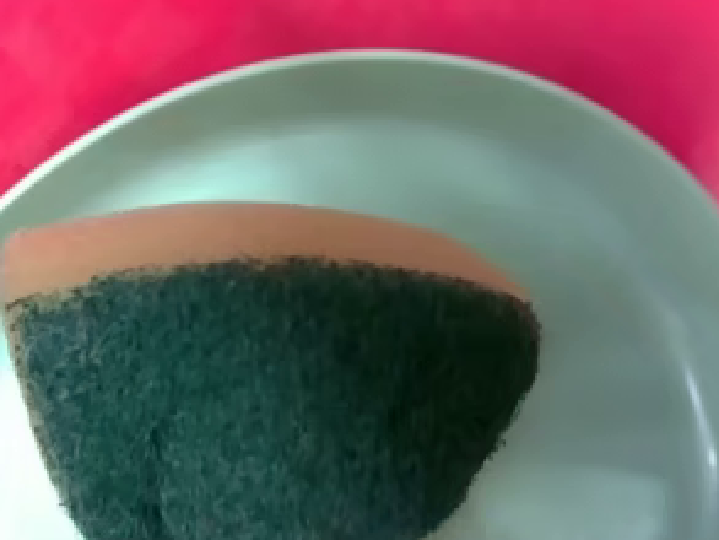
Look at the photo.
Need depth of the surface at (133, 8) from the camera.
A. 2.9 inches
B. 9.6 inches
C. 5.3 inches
C
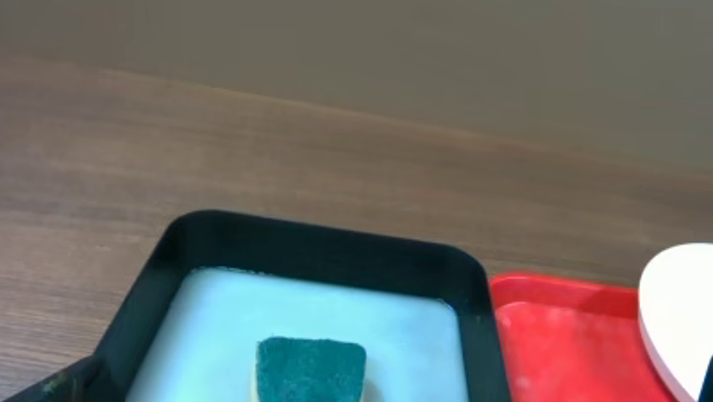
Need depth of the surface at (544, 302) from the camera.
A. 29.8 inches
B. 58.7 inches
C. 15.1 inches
C
